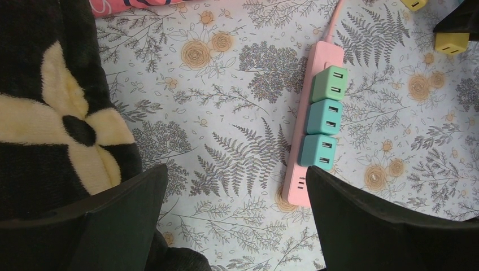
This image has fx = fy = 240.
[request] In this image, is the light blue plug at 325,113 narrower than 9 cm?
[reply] Yes.
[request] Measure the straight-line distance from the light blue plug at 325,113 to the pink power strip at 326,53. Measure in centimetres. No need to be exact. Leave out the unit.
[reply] 11
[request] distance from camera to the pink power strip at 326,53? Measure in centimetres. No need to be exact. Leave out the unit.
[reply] 34
